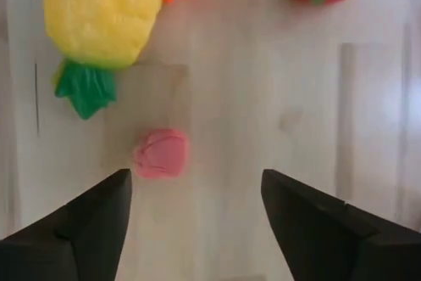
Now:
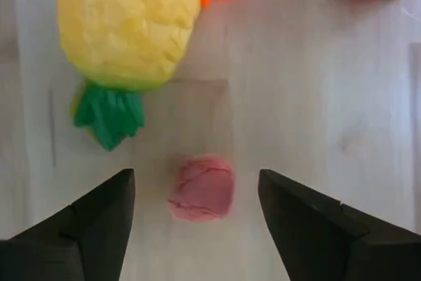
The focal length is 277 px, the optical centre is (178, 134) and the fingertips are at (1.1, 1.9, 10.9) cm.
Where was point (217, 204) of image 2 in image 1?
[172, 165]
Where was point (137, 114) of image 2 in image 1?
[110, 89]
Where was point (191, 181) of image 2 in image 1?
[152, 145]
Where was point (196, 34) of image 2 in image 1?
[159, 25]
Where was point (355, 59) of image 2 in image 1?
[295, 54]
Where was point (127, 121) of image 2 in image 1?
[101, 95]
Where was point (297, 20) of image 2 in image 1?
[248, 19]
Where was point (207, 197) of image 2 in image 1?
[164, 159]
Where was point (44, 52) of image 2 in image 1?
[29, 34]
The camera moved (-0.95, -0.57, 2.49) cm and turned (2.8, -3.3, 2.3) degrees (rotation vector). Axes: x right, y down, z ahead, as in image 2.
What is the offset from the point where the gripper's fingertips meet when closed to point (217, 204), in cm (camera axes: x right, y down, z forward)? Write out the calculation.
Same point in image 1: (172, 165)
Lens distortion: small
With the camera's turn undone = (172, 165) rotated by (-2.8, 3.3, -2.3) degrees = (190, 179)
Shift in x = 190 - 217 = -27 px
Pixels from centre = 190 - 178 = 12 px
Depth = (focal length * move right - pixels from centre * move ahead) / shift = (277 * (-0.95) - 12 * 2.49) / (-27) = (-263.15 - 29.88) / (-27) = -293.03 / (-27) = 10.9 cm
Right of the camera = (x - centre x) * depth / focal length = (217 - 178) * 10.9 / 277 = 1.5 cm
Down from the camera = (y - centre y) * depth / focal length = (204 - 134) * 10.9 / 277 = 2.8 cm
Offset = (right, down, depth) - fingertips = (1.5, 2.8, 10.9) - (1.1, 1.9, 10.9) = (0.4, 0.9, 0.0) cm
Between the fingers? yes
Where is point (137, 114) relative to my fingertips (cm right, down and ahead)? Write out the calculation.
Same point in image 1: (110, 89)
Lens distortion: small, but there's too little parallax to triangulate reliably
Estimated depth: about 10.1 cm
Right of the camera = (x - centre x) * depth / focal length = (137 - 178) * 10.1 / 277 = -1.5 cm
Down from the camera = (y - centre y) * depth / focal length = (114 - 134) * 10.1 / 277 = -0.7 cm
Offset = (right, down, depth) - fingertips = (-1.5, -0.7, 10.1) - (1.1, 1.9, 10.9) = (-2.6, -2.6, -0.8) cm
Between the fingers? no
